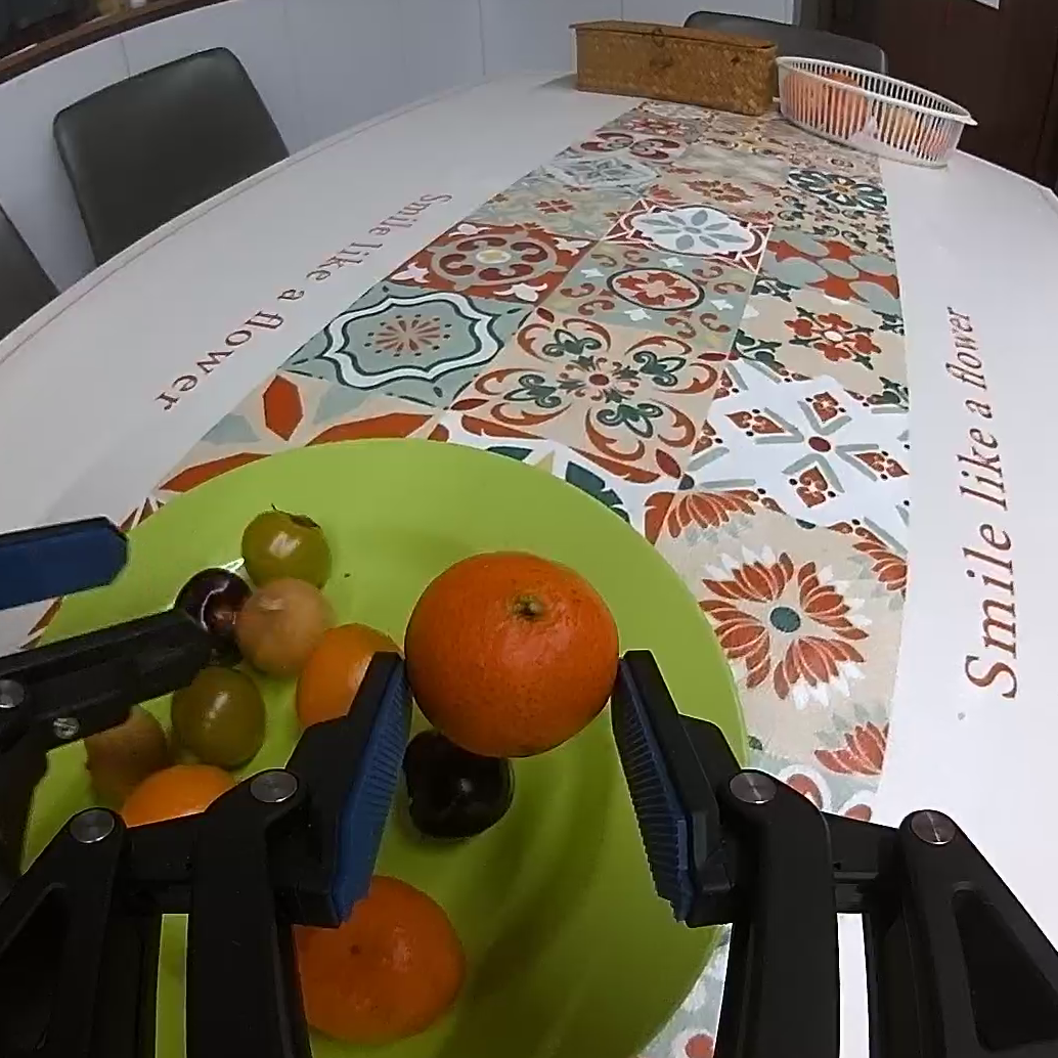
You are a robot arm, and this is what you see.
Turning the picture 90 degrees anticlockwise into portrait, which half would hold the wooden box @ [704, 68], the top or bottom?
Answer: Top
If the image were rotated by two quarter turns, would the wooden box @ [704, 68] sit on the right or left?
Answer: Left
